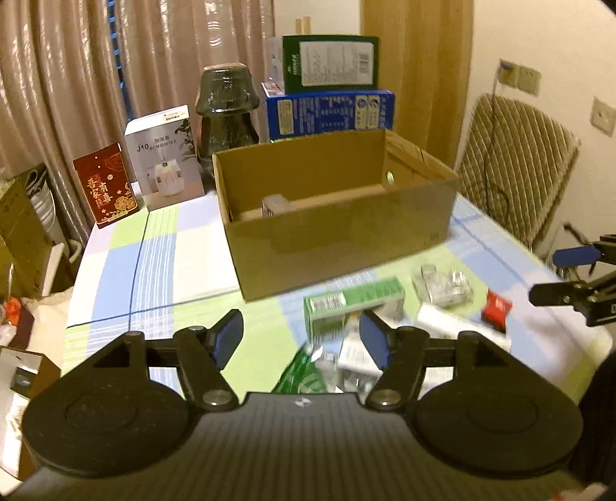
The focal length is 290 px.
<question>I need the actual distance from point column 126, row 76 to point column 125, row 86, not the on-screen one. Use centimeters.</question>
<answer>approx 6.5 centimeters</answer>
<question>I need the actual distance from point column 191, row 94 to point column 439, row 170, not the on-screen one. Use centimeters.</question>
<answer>approx 131.2 centimeters</answer>
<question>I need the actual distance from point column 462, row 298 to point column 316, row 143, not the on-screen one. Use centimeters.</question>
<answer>approx 37.4 centimeters</answer>
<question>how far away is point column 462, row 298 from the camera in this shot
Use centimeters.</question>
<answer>Estimated at 36.8 centimeters.</answer>
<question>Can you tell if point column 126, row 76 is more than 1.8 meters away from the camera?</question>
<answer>no</answer>
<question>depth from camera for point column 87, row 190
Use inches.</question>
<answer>Looks like 18.1 inches.</answer>
